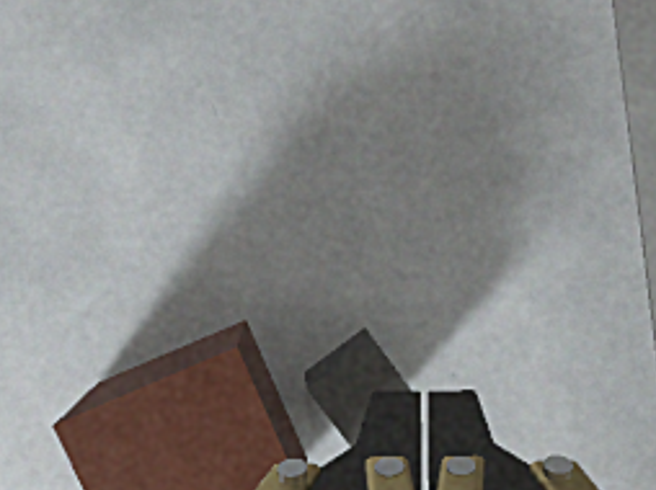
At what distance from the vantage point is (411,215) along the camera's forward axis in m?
0.295

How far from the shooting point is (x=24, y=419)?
0.292m

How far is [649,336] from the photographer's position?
0.993 ft

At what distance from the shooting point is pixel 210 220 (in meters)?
0.292

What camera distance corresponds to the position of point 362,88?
0.959 ft

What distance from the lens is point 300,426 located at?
0.297m

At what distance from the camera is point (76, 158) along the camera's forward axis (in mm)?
289
